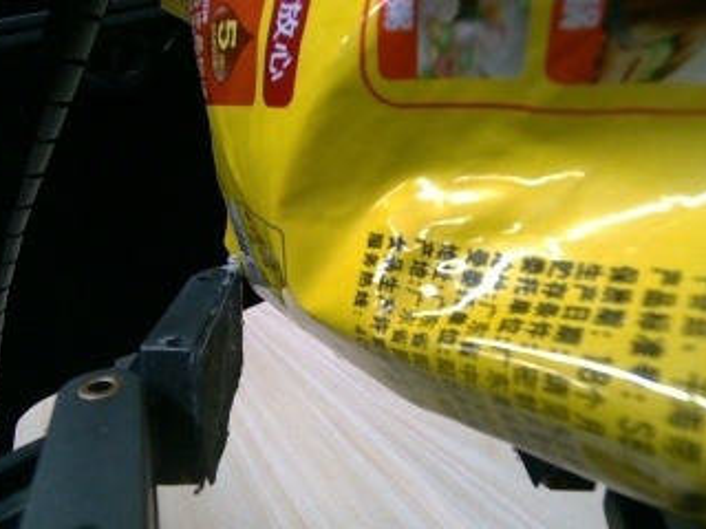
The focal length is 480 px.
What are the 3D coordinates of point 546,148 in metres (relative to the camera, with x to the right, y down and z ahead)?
(0.025, -0.015, 0.066)

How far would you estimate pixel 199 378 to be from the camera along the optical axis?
82 mm

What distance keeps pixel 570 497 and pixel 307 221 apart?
206 millimetres

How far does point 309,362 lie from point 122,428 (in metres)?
0.287

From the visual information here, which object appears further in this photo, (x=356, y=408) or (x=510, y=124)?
(x=356, y=408)

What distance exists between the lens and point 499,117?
0.219ft

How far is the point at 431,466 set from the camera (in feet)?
0.810

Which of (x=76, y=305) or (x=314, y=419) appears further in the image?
(x=76, y=305)

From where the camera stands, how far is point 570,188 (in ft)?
0.213

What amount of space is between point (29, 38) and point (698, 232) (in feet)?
2.690

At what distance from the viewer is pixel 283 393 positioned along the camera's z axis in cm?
32.1

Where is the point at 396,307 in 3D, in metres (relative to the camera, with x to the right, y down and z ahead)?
(0.006, 0.006, 0.071)

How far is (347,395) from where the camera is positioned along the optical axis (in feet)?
1.010

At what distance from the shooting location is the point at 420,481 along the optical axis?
23.9cm

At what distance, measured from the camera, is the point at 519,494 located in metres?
0.224

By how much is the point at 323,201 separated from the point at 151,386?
4.4 cm

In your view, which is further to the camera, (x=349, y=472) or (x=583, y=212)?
(x=349, y=472)

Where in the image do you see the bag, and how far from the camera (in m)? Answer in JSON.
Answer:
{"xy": [528, 221], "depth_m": 0.066}
